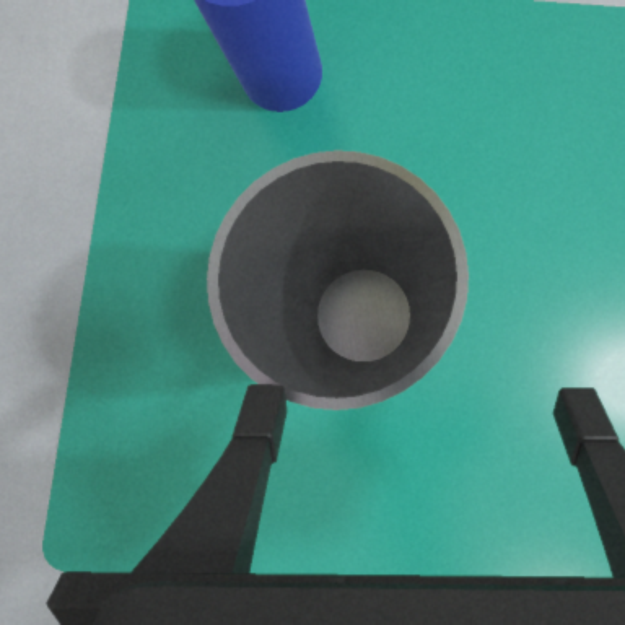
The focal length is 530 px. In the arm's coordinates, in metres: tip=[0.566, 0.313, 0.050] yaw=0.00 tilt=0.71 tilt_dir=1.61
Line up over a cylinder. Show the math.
Cylinder: pixel (267, 49)
Spot straight below the gripper: (411, 384)
Error right in the image: about -0.060 m
Error up in the image: about 0.136 m
Image right, in the arm's axes = (cos(yaw), sin(yaw)) = (cos(0.00), sin(0.00)) = (1.000, 0.000)
Image up, in the arm's axes = (-sin(yaw), cos(yaw)) = (0.000, 1.000)
Move = error right * image right + error up * image up = -0.060 * (1.000, 0.000) + 0.136 * (0.000, 1.000) = (-0.060, 0.136) m
New position = tip + move = (0.566, 0.313) + (-0.060, 0.136) = (0.506, 0.449) m
Length of the move = sqrt((-0.060)^2 + 0.136^2) = 0.149 m
Lined up before the move (within 0.02 m)? 0.149 >= 0.02, so no
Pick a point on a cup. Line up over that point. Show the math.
Cup: pixel (337, 279)
Spot straight below the gripper: (411, 384)
Error right in the image: about -0.035 m
Error up in the image: about 0.050 m
Image right, in the arm's axes = (cos(yaw), sin(yaw)) = (cos(0.00), sin(0.00)) = (1.000, 0.000)
Image up, in the arm's axes = (-sin(yaw), cos(yaw)) = (0.000, 1.000)
Move = error right * image right + error up * image up = -0.035 * (1.000, 0.000) + 0.050 * (0.000, 1.000) = (-0.035, 0.050) m
New position = tip + move = (0.566, 0.313) + (-0.035, 0.050) = (0.531, 0.363) m
Length of the move = sqrt((-0.035)^2 + 0.050^2) = 0.061 m
Lined up before the move (within 0.02 m)? 0.061 >= 0.02, so no
